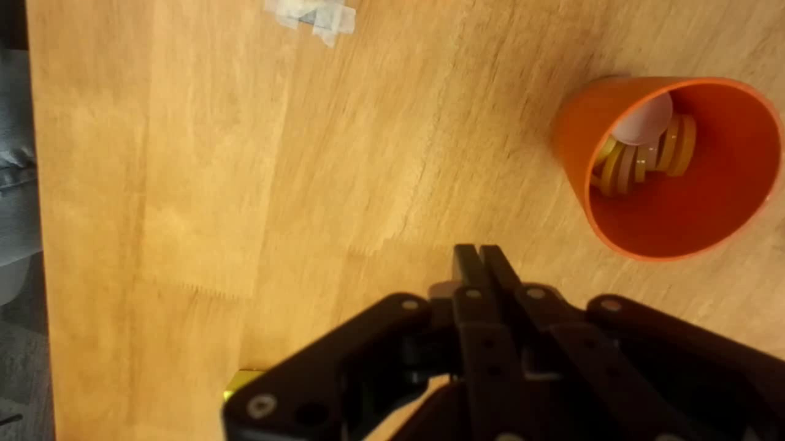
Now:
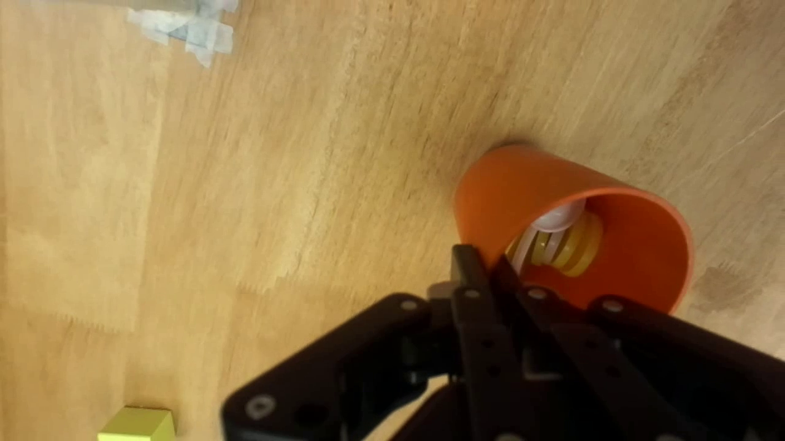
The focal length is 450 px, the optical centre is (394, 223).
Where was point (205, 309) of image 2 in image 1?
[317, 272]
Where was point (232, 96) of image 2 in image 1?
[352, 72]
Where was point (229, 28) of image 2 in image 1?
[352, 10]
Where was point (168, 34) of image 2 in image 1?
[298, 19]
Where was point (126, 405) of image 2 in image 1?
[241, 369]
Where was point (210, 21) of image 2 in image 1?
[335, 5]
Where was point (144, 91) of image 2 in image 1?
[274, 73]
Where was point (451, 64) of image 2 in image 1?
[551, 30]
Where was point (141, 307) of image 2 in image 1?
[259, 274]
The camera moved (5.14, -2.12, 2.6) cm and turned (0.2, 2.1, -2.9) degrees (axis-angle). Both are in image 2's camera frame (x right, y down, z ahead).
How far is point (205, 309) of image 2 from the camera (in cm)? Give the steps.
In image 1: (317, 272)
Lens distortion: small
Without the rotation = (317, 272) rotated by (-0.2, -2.1, 2.9) degrees = (297, 270)
Disparity in x = 297 − 205 = 92 px
Pixels from centre = 297 − 394 = -97 px
Depth = (focal length × move right − pixels from centre × move ahead) / disparity = (450 × 5.14 − (-97) × 2.6) / 92 = (2313 − (-252.2)) / 92 = 2565.2 / 92 = 27.9 cm
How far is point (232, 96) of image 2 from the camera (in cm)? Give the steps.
In image 1: (352, 72)
Lens distortion: small
Without the rotation = (352, 72) rotated by (-0.2, -2.1, 2.9) degrees = (343, 71)
Disparity in x = 343 − 232 = 111 px
Pixels from centre = 343 − 394 = -51 px
Depth = (focal length × move right − pixels from centre × move ahead) / disparity = (450 × 5.14 − (-51) × 2.6) / 111 = (2313 − (-132.6)) / 111 = 2445.6 / 111 = 22.0 cm
